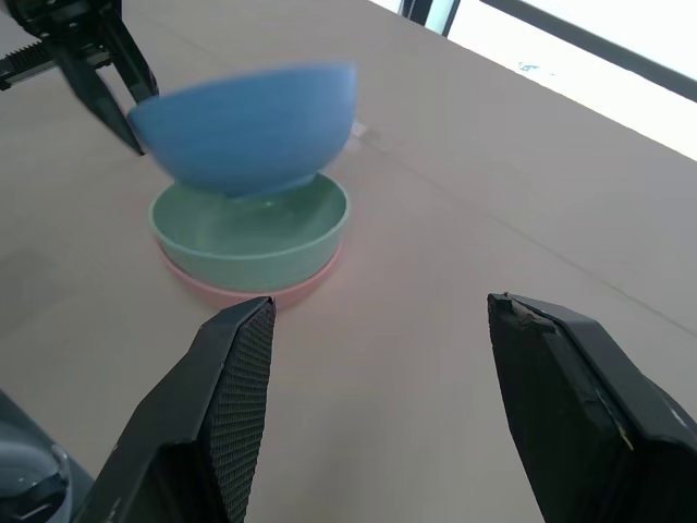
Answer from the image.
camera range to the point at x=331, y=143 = 250 mm
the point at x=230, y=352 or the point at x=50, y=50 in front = the point at x=230, y=352
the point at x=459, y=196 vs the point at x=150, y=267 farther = the point at x=459, y=196
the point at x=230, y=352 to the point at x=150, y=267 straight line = 278 mm
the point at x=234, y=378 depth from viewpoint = 71 mm
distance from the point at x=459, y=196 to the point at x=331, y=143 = 248 mm
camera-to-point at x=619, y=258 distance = 454 mm
